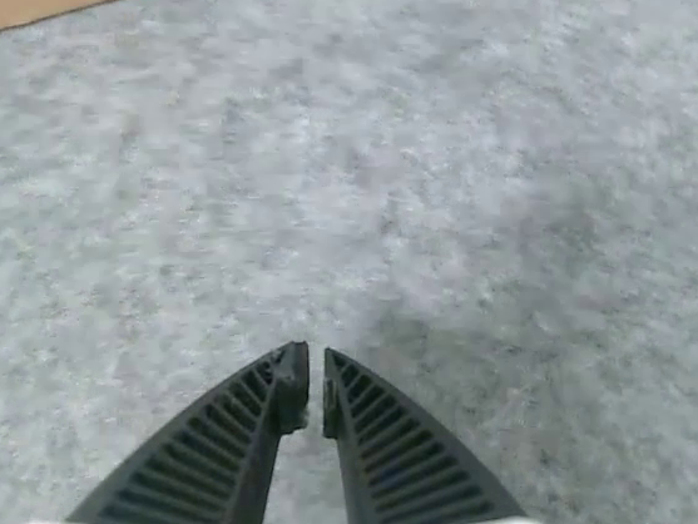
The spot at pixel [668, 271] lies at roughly 177 mm from the camera.
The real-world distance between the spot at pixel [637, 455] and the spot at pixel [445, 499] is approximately 98 mm.
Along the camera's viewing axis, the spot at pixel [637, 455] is 157 mm out.
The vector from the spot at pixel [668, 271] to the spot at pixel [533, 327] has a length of 48 mm.
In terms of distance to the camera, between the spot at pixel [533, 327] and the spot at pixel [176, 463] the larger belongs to the spot at pixel [533, 327].
